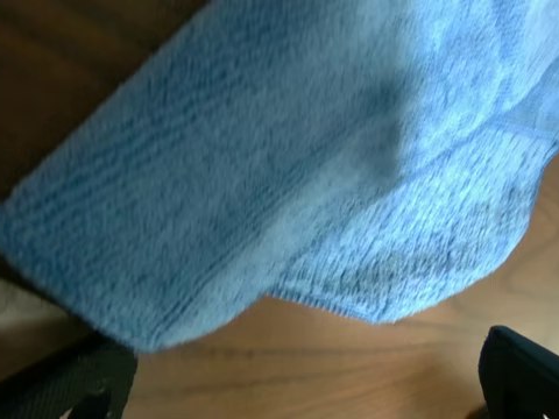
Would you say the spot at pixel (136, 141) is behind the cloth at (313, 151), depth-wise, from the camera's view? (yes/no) no
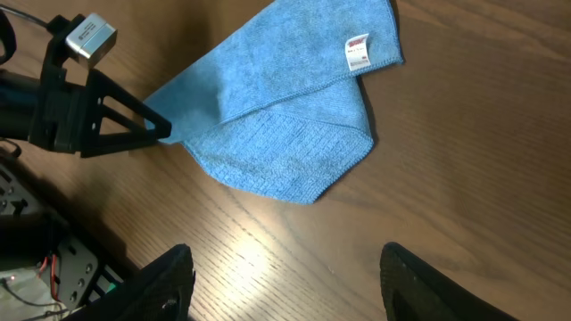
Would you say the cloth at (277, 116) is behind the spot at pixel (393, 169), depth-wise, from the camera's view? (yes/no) yes
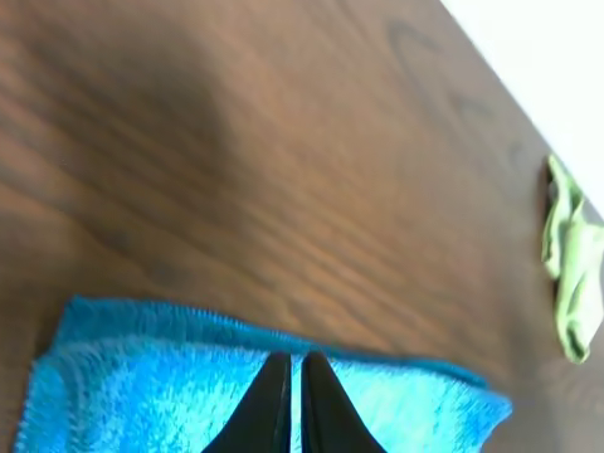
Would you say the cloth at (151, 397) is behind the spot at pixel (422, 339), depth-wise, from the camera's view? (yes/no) no
